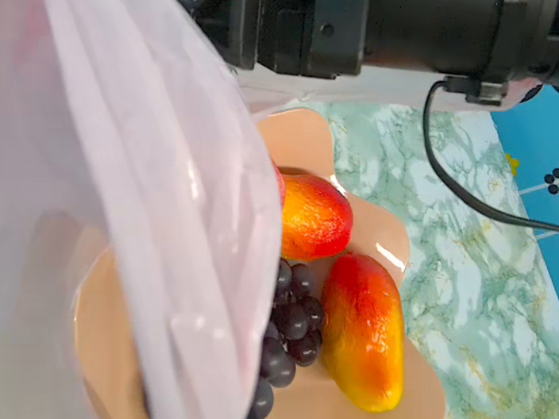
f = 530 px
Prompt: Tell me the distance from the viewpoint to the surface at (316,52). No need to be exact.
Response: 13 centimeters.

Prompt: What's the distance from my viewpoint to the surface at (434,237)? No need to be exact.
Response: 56 centimeters.

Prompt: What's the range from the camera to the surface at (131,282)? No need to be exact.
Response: 8 centimeters.

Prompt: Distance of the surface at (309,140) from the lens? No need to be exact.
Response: 36 centimeters.

